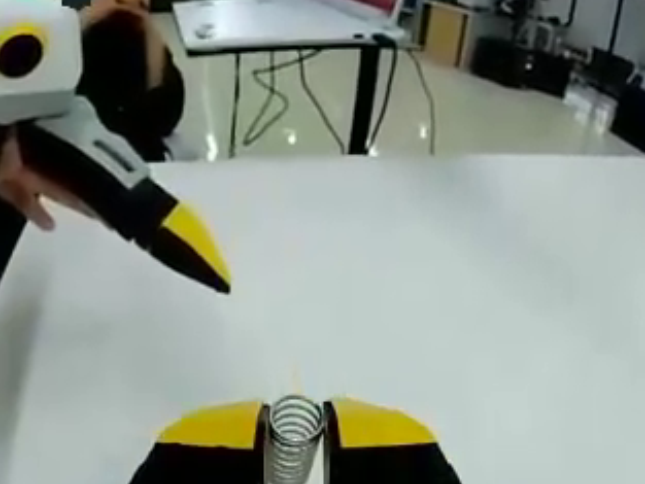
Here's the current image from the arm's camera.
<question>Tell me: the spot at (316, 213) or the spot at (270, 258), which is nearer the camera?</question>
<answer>The spot at (270, 258).</answer>
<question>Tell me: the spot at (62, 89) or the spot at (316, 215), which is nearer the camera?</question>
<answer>The spot at (62, 89).</answer>
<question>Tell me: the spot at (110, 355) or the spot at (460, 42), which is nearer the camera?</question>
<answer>The spot at (110, 355).</answer>
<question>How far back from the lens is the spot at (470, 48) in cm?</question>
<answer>445.8 centimeters.</answer>
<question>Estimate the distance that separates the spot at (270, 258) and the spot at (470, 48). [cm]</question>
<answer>498.3 centimeters.</answer>
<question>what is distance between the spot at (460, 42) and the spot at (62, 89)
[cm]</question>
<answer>511.6 centimeters.</answer>
